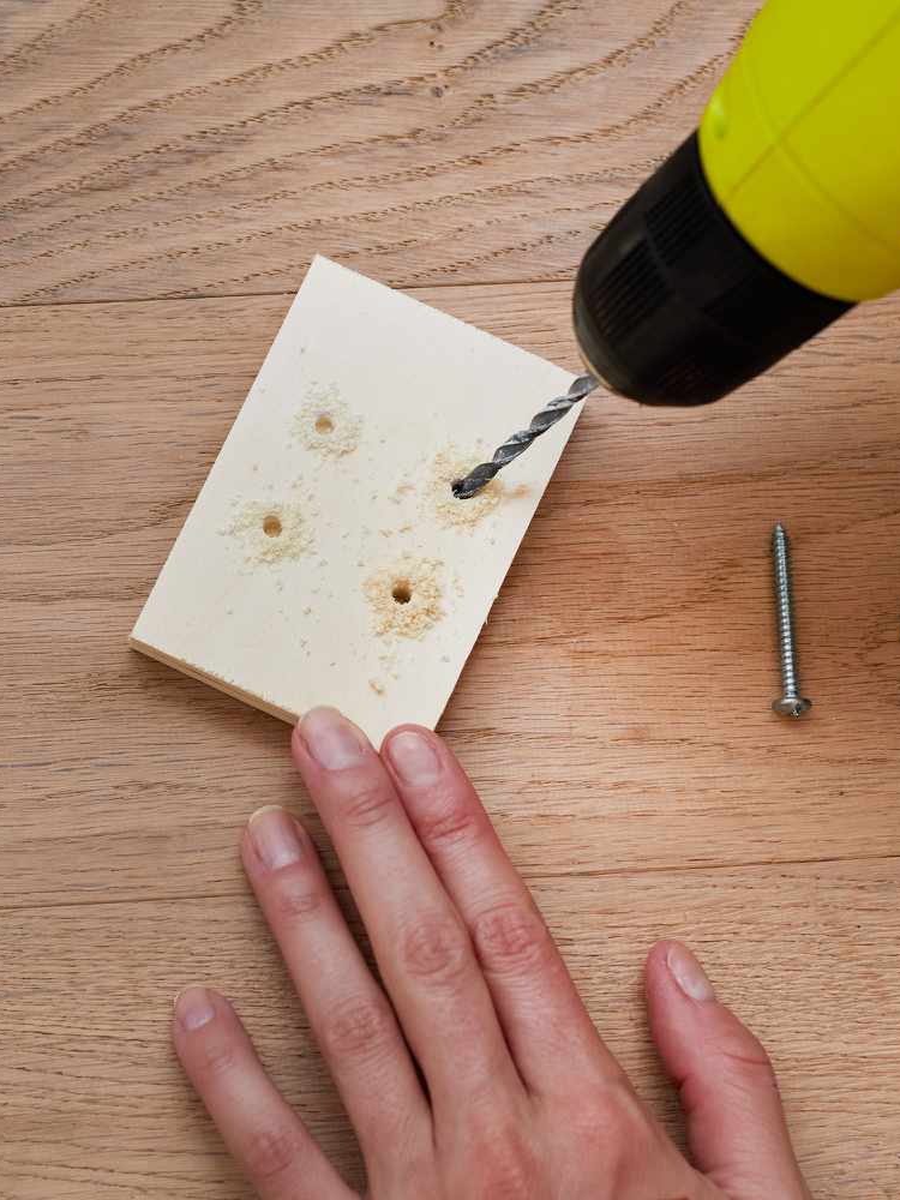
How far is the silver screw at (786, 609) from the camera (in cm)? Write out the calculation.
Endpoints: (786, 530), (789, 718)
Actual span ≈ 3.8 cm
Apparent span = sqrt((789 - 786)^2 + (718 - 530)^2) = 188 px
Focal length ≈ 2370 px
Depth = focal length * actual span / apparent span = 2370 * 3.8 / 188 = 47.9 cm
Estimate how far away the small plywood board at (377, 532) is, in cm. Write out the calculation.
Endpoints: (452, 315), (265, 713)
Actual span ≈ 8.9 cm
Apparent span = sqrt((452 - 265)^2 + (713 - 315)^2) = 440 px
Depth = focal length * actual span / apparent span = 2370 * 8.9 / 440 = 47.9 cm
